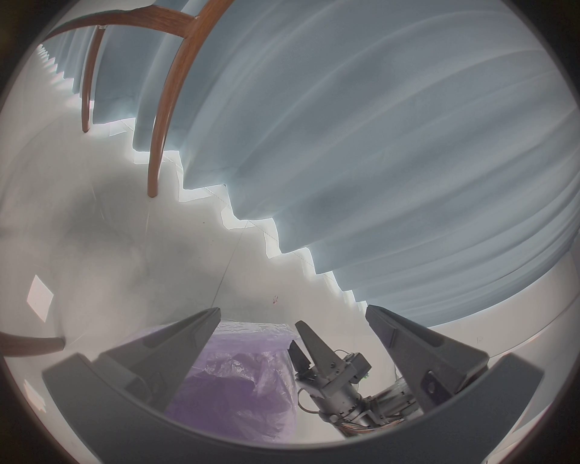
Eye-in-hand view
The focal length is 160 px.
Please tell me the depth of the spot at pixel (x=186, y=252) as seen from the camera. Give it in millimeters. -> roughly 368 mm
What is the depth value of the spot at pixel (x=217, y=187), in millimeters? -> roughly 517 mm
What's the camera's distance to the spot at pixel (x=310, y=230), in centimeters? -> roughly 51.8 cm
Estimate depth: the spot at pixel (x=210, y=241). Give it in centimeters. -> roughly 43.2 cm
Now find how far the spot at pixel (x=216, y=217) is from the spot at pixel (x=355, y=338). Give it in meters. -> roughly 0.952 m
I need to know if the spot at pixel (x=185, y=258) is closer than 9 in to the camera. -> nope
